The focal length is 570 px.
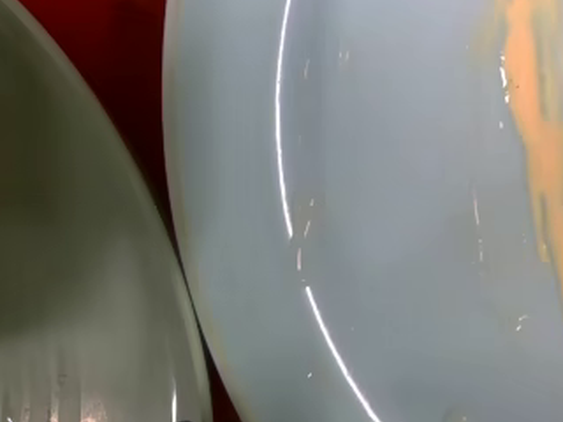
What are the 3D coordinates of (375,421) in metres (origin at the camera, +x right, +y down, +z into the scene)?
(0.015, 0.035, 0.095)

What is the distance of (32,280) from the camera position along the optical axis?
108 millimetres

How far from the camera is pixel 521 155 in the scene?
3.51 inches

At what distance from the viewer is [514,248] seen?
0.09 metres

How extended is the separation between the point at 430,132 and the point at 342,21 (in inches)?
0.83

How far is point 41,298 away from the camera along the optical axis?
0.11m

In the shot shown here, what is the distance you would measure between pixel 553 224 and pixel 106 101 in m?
0.07

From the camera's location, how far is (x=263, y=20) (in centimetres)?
8.6

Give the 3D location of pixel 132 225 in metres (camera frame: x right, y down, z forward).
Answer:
(-0.027, 0.003, 0.101)

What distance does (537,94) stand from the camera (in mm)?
88

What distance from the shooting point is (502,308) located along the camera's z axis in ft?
0.30

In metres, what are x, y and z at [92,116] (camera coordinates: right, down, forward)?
(-0.034, -0.017, 0.100)

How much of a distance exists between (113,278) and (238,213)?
1.19 inches

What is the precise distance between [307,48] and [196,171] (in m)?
0.03

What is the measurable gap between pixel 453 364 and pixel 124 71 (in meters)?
0.07

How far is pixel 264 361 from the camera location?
0.305 feet

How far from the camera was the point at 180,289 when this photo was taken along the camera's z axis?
3.94 inches
